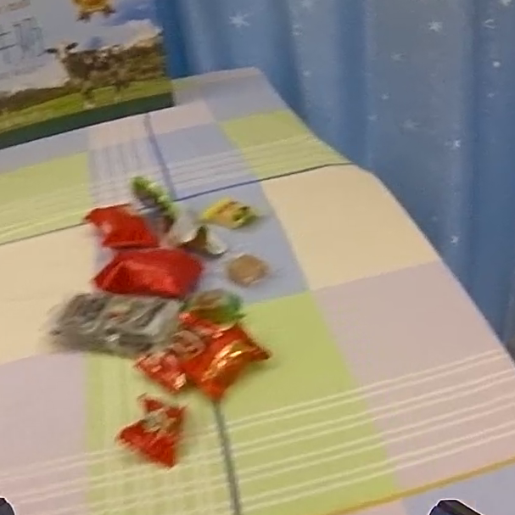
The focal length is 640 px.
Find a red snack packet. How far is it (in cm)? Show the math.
Pixel: (168, 273)
Edges: (105, 267), (199, 275)
Size in the image = √((199 − 105)² + (275 − 267)²) = 94 px
True size ≈ 6.4 cm
Distance from the camera = focal length × true size / size in the image = 640 × 6.4 / 94 = 43.6 cm
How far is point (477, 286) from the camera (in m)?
1.14
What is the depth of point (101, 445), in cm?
33.7
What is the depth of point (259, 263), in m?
0.43
